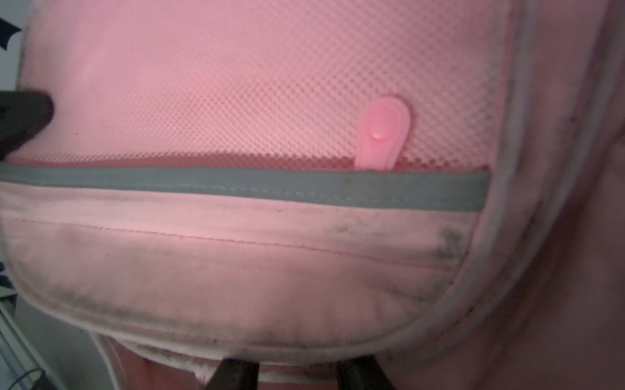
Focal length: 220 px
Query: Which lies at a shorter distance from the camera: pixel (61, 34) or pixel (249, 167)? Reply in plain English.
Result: Between pixel (61, 34) and pixel (249, 167), the one closer to the camera is pixel (249, 167).
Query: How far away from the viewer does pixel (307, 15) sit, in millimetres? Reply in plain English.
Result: Pixel (307, 15) is at a depth of 62 mm.
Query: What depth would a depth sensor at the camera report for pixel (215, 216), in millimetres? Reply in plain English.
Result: Pixel (215, 216) appears at a camera distance of 79 mm.
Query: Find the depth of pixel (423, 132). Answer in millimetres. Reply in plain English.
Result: Seen from the camera, pixel (423, 132) lies at a depth of 56 mm.
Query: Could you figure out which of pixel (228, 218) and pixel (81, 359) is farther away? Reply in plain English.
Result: Of the two, pixel (228, 218) and pixel (81, 359), the farther is pixel (81, 359).
